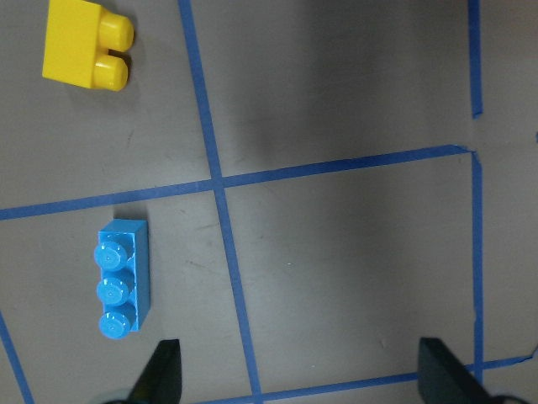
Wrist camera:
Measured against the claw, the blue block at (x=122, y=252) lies left.
